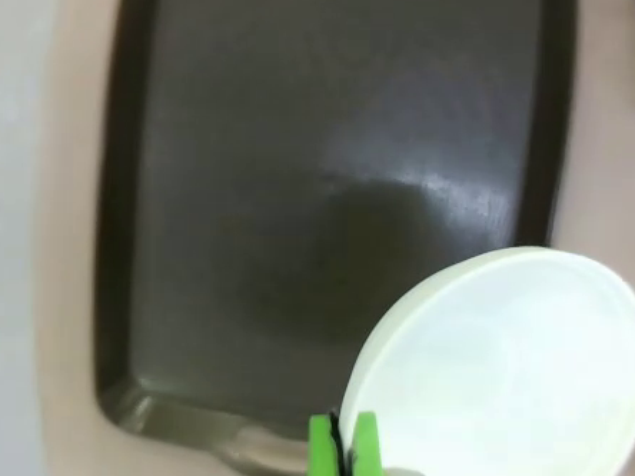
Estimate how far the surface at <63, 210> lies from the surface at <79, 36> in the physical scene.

approx 0.118 metres

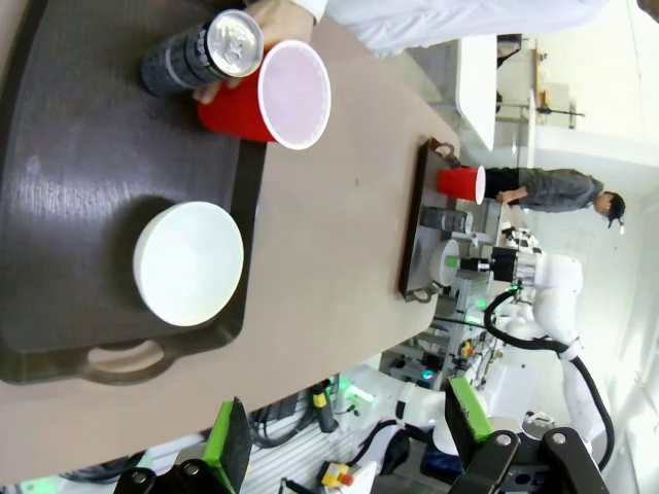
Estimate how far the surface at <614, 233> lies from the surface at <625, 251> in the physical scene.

approx 0.308 metres

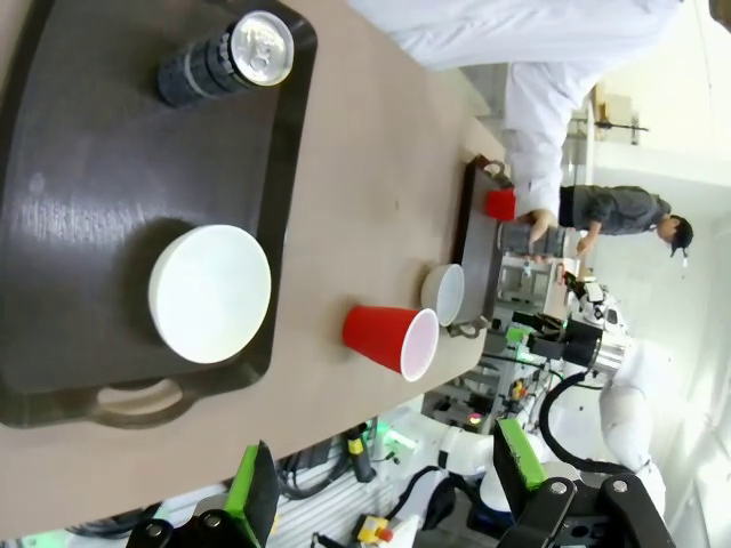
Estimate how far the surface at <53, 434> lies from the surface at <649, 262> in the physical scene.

approx 5.449 metres

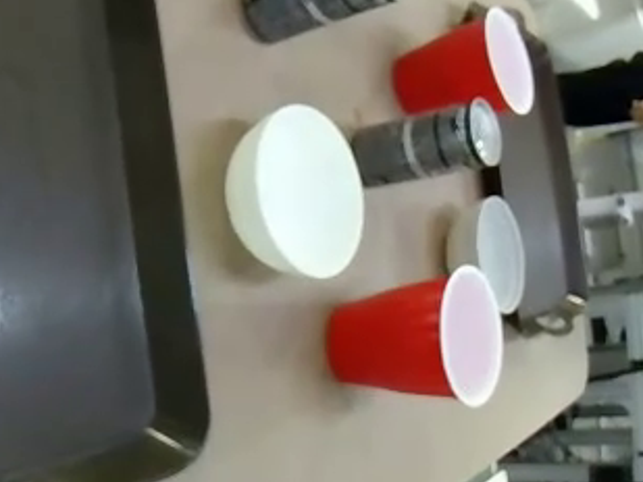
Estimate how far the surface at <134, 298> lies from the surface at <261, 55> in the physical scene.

approx 0.265 metres

